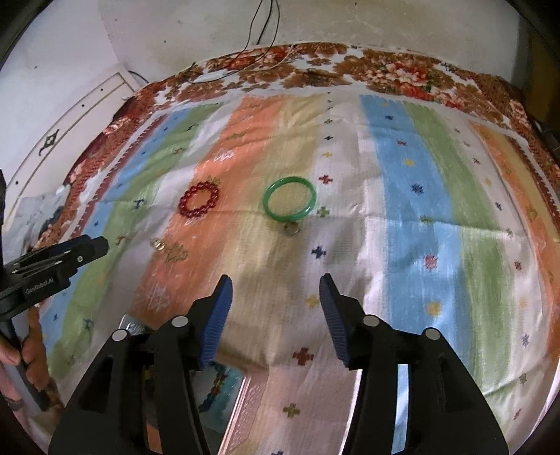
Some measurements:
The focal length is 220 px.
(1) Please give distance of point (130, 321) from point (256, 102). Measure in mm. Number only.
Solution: 548
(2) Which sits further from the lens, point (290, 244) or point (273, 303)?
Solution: point (290, 244)
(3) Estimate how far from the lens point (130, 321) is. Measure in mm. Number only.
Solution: 166
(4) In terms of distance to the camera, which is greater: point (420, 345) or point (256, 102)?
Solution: point (256, 102)
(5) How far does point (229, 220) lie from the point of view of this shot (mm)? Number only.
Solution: 294
